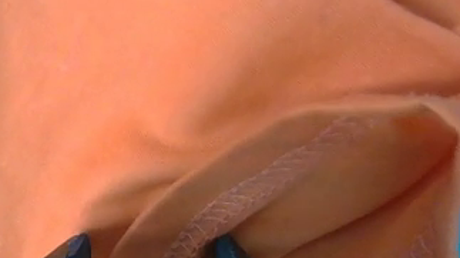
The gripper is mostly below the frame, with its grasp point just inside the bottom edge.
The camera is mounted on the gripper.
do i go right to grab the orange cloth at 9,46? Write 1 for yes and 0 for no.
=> 0
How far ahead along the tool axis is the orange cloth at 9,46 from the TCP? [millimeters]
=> Roughly 42mm
